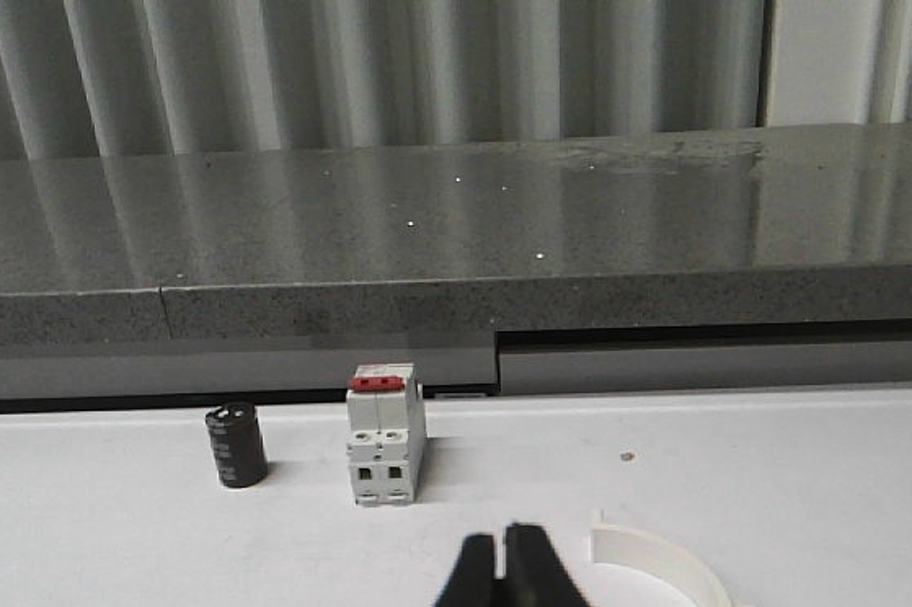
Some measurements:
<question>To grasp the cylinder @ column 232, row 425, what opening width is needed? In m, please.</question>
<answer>0.029</answer>
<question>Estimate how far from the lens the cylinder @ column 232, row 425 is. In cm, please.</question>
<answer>48.4</answer>
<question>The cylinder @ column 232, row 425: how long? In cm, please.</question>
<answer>5.3</answer>
